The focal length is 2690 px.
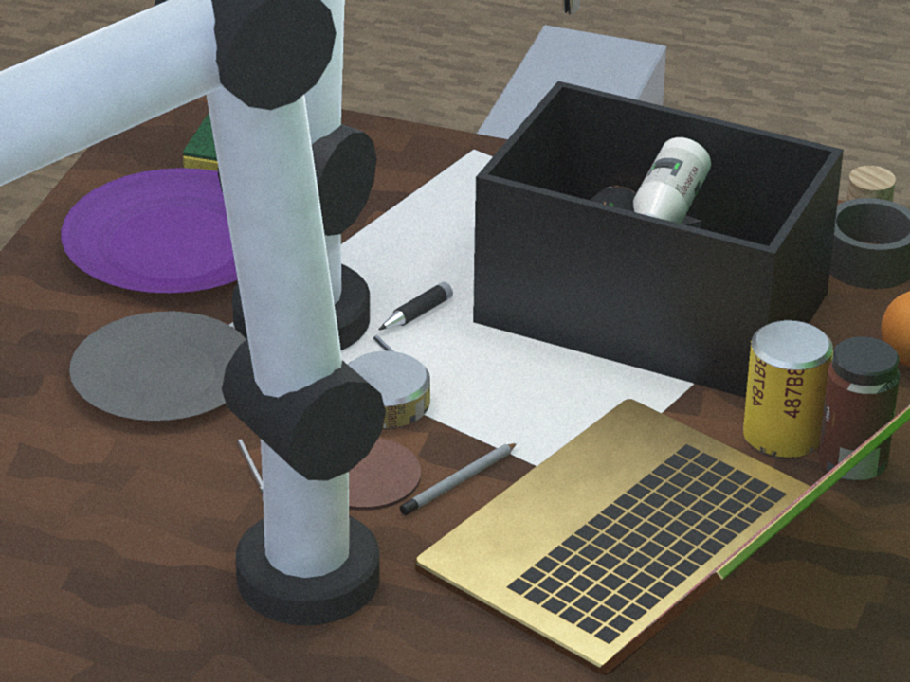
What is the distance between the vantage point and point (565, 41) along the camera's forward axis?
170.98 inches

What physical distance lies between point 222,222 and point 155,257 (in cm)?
9.1

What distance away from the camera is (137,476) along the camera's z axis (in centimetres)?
245.1

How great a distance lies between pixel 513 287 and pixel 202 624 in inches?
20.09

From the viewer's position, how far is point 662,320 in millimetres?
2550

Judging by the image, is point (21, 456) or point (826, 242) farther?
point (826, 242)

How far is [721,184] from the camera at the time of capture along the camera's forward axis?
2.672 meters

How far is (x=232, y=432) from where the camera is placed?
250.6cm

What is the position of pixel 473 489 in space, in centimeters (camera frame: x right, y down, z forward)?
(1.7, 13.5, 244.1)

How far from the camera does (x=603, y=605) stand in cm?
229.4

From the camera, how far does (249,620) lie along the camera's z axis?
2294 mm

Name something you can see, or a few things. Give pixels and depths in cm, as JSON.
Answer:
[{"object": "jar", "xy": [859, 404], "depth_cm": 239.9}]

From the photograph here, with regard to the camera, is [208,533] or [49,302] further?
[49,302]

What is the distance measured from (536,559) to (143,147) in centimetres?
80.6

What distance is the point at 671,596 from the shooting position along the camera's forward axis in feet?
7.566

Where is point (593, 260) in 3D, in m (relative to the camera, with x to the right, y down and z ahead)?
(0.131, -0.077, 2.545)

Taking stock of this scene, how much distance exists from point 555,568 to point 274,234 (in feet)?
1.471

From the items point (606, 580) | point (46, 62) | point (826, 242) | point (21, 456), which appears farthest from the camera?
point (826, 242)
